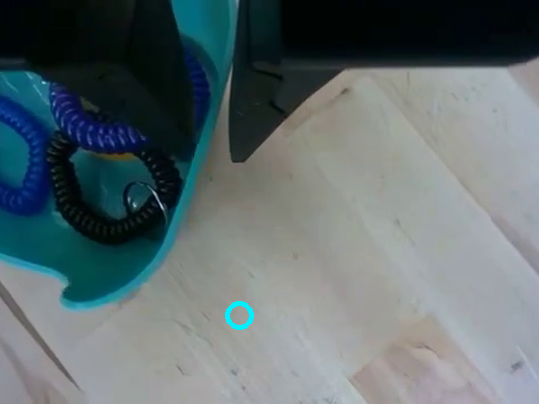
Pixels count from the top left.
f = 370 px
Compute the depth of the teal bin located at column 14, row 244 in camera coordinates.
roughly 124 mm
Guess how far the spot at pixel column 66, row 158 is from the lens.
roughly 128 mm
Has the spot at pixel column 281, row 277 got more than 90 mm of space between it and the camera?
yes
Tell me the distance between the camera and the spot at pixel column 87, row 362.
roughly 144 mm
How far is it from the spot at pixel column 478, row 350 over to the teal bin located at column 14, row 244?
roughly 186 mm
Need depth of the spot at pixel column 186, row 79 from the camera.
roughly 94 mm
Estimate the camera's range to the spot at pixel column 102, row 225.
roughly 126 mm
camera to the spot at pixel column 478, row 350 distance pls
roughly 156 mm
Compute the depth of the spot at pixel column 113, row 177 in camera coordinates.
roughly 137 mm
